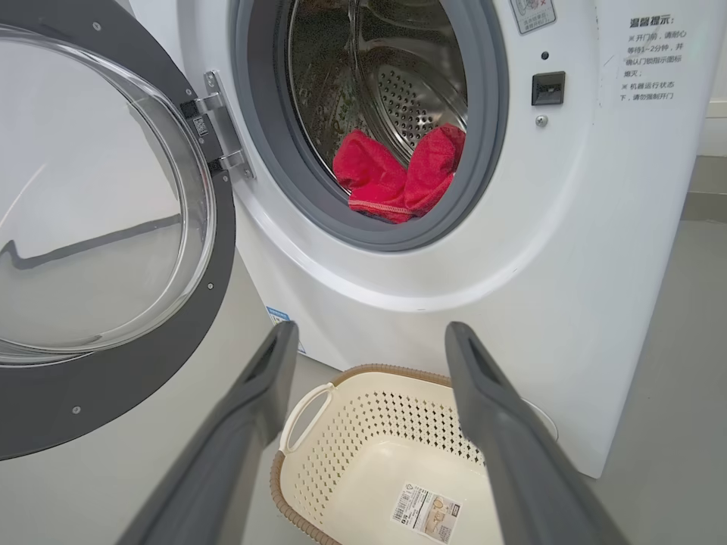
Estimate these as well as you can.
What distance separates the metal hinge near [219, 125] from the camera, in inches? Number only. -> 20.8
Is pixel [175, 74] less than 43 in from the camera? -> Yes.
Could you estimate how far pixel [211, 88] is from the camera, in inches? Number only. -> 20.3
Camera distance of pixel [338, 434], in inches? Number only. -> 21.5
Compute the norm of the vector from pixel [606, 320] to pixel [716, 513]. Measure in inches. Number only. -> 13.3
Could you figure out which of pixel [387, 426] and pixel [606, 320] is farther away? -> pixel [387, 426]
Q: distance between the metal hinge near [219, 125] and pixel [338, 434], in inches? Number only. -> 18.8
